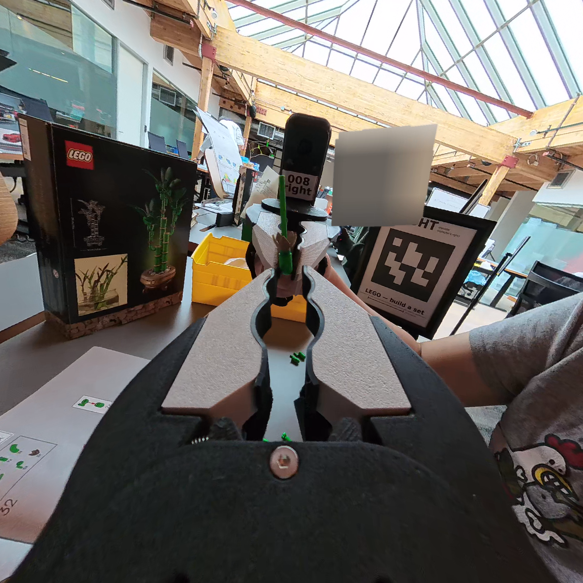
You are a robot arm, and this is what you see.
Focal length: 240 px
Input: Camera-to-point (43, 39) range? I need it in mm.
Output: 3400 mm
Input: Say the depth of point (47, 406). I need it in mm.
Output: 255 mm
Input: depth from camera for point (286, 23)
I need it in mm.
Output: 4716 mm
Input: Camera-to-point (106, 360) range? I need it in mm.
Output: 325 mm
Input: Depth estimate for point (406, 373), please. I need it in mm.
Output: 72 mm
